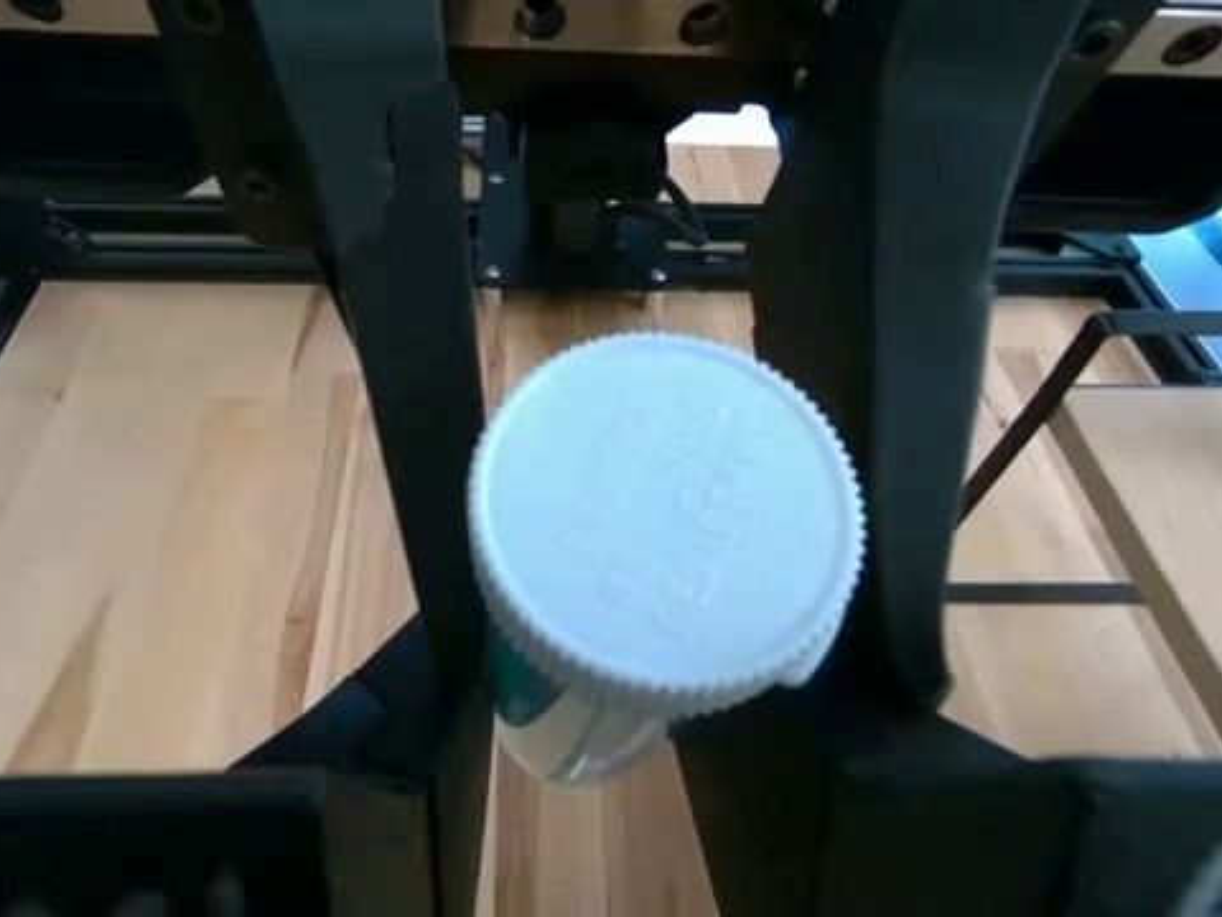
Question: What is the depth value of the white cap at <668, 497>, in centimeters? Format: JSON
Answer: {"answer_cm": 6.3}

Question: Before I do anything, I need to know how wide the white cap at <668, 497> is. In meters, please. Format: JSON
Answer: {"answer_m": 0.029}

